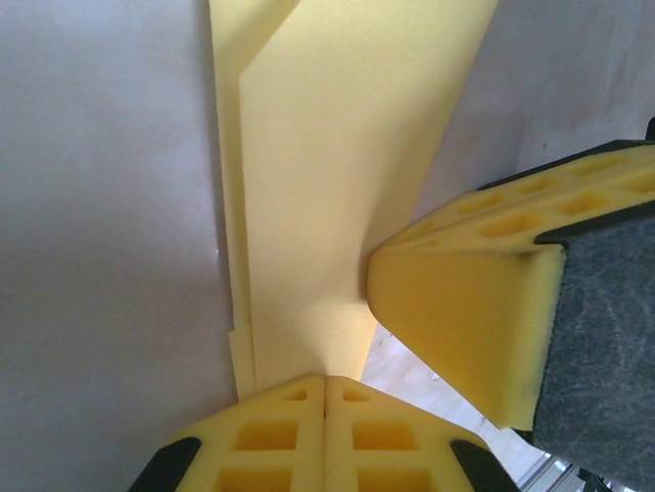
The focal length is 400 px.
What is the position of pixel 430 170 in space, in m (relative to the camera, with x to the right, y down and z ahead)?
(0.026, -0.018, 0.094)

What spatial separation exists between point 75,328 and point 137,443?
26mm

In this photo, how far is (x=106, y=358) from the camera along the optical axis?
0.06 m

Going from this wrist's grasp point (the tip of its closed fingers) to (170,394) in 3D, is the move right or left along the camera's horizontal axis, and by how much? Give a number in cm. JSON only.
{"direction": "left", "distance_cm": 2.8}

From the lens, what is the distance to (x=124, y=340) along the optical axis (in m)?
0.07

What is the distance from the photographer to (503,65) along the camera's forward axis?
0.10m

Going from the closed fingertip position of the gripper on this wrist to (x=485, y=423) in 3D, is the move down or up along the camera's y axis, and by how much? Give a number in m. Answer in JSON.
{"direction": "down", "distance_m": 0.031}

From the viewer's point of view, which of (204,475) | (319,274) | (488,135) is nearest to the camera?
(204,475)

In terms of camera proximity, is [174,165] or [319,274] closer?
[174,165]

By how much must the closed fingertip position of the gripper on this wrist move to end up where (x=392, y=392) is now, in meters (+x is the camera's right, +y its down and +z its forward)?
(0.019, 0.005, 0.017)

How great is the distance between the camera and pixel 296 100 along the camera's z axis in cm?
6.9

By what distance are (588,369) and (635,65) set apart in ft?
0.43

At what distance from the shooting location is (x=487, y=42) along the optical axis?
0.307 feet

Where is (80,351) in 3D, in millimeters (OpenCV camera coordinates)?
(-37, 16, 62)

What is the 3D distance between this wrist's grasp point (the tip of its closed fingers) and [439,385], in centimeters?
4.7

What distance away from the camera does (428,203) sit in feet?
0.32

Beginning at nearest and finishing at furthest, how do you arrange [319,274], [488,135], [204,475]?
[204,475] < [319,274] < [488,135]

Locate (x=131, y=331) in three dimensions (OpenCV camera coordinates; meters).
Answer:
(-0.031, 0.013, 0.065)

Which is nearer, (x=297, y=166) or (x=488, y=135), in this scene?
(x=297, y=166)

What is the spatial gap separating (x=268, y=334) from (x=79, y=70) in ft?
0.17

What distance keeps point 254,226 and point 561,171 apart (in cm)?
6.9

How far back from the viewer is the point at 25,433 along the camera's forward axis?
60 millimetres

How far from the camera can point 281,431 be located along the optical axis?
0.07m

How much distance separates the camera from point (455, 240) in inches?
2.92

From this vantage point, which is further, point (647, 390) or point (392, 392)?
point (392, 392)

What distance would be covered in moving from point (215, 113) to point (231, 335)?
4.0cm
